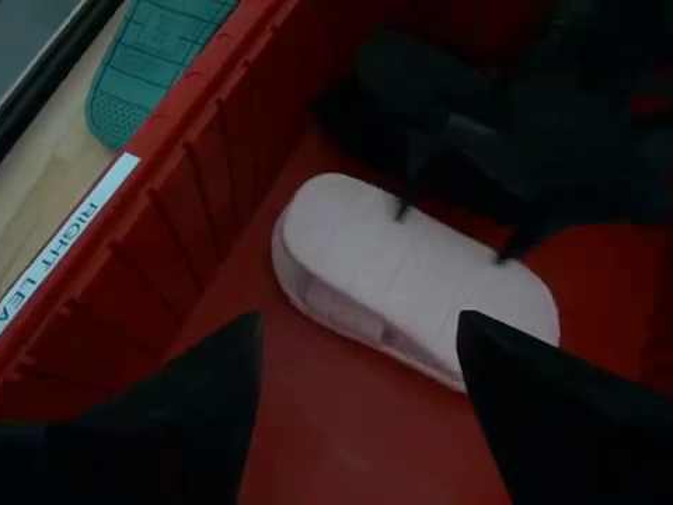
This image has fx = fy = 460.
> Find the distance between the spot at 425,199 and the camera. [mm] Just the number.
452
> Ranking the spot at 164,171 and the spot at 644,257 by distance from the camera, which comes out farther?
spot at 644,257
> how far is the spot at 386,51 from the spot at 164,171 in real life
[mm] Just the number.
261
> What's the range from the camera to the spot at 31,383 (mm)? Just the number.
203
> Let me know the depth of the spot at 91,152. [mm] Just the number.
438
